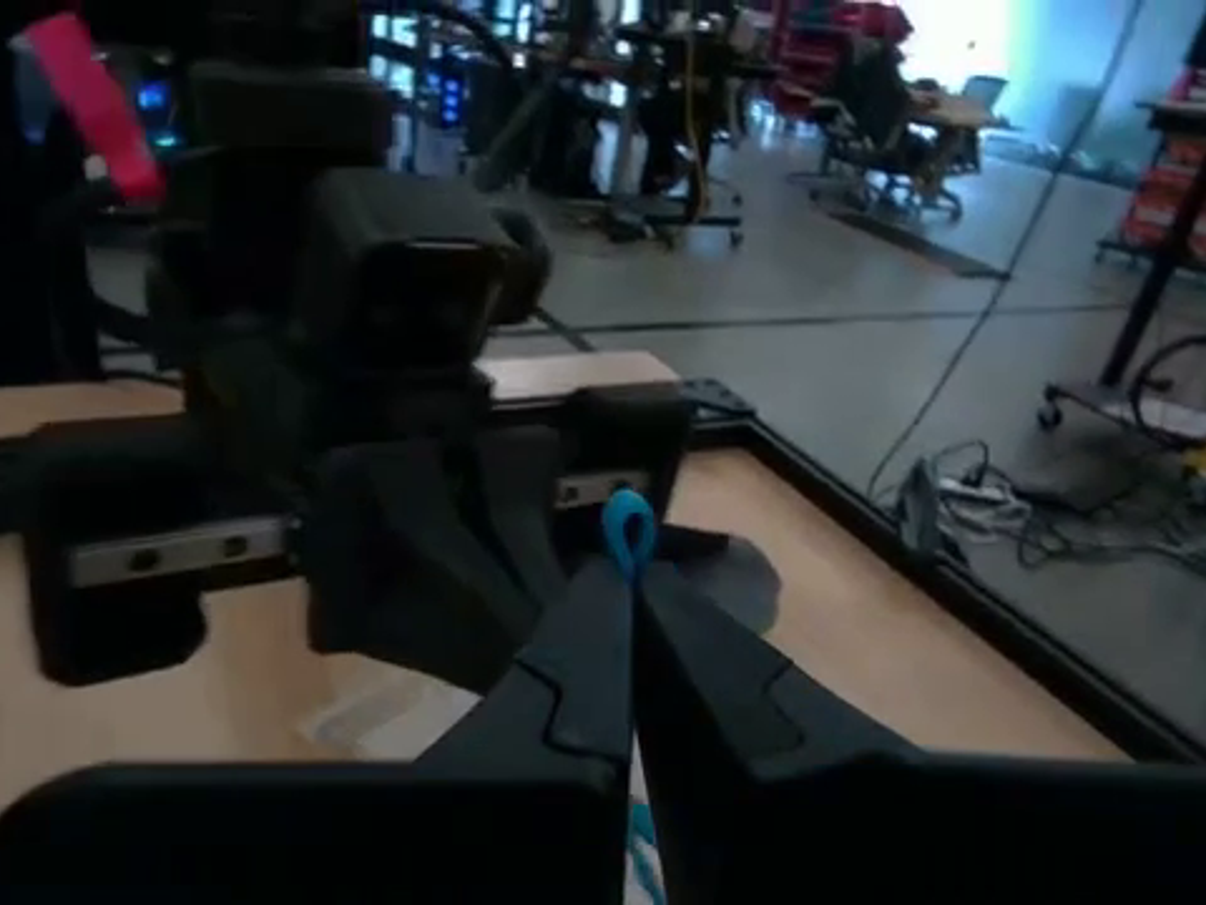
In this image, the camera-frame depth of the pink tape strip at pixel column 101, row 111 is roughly 22.5 cm.
